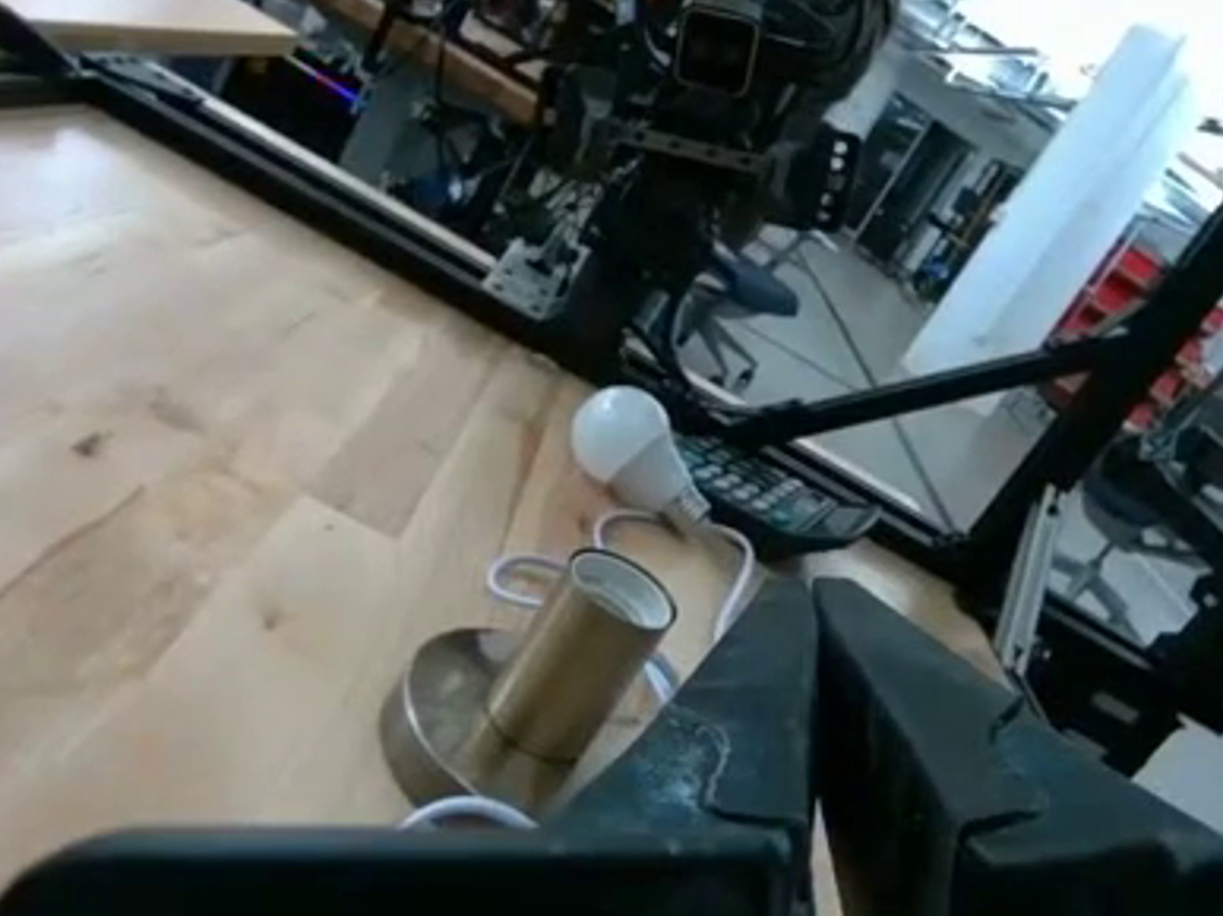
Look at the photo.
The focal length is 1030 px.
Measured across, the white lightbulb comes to 1.9 inches.
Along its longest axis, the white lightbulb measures 3.1 inches.
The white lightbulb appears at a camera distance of 23.7 inches.
